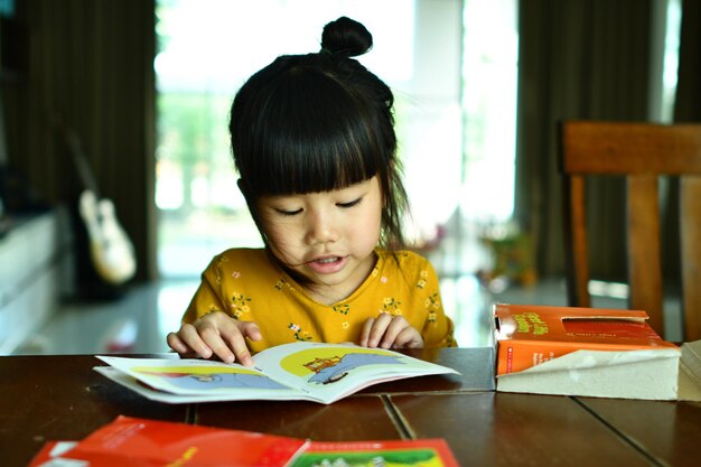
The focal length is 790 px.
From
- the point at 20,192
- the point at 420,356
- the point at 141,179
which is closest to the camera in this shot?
the point at 420,356

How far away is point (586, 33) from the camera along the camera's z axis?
4602 mm

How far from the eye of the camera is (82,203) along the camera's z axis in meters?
3.83

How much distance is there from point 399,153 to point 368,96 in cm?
15

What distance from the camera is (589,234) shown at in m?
4.73

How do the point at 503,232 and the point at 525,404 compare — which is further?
the point at 503,232

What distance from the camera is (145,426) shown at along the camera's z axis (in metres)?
0.62

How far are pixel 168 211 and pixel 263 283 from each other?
11.6ft

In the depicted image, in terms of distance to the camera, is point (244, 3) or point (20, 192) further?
point (244, 3)

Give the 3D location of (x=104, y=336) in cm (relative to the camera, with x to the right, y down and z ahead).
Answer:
(-101, 42, 324)

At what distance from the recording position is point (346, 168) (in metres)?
0.93

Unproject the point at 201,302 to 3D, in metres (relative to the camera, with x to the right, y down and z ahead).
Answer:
(-0.22, 0.10, 1.13)

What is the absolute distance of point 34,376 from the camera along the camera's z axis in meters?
0.78

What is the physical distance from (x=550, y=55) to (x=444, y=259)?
1343mm

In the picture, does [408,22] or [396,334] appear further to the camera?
[408,22]

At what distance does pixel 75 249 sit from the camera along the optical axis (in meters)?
3.98

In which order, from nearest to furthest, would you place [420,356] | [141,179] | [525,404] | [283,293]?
1. [525,404]
2. [420,356]
3. [283,293]
4. [141,179]

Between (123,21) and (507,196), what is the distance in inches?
94.8

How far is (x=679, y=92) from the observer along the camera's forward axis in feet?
14.4

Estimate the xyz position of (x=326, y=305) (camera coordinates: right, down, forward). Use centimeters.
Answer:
(-3, 10, 111)

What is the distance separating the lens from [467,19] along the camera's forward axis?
461 centimetres

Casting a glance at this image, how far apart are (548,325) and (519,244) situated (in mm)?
3517

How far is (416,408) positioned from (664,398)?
24 cm
